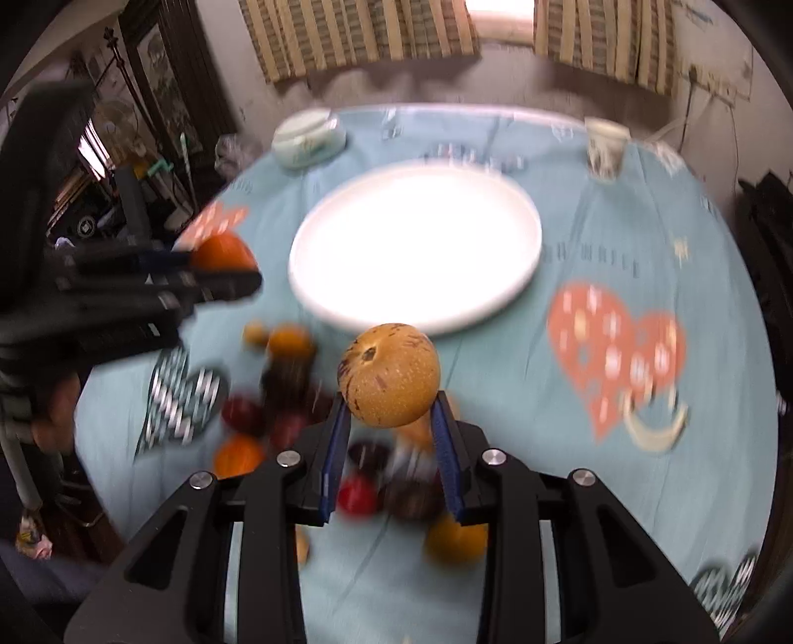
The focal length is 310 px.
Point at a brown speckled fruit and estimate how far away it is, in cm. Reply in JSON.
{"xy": [389, 372], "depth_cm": 10.7}
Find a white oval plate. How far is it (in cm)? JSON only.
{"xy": [430, 246], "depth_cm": 30.4}
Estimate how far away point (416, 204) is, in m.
0.35
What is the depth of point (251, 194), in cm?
46.0
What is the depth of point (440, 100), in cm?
89.5
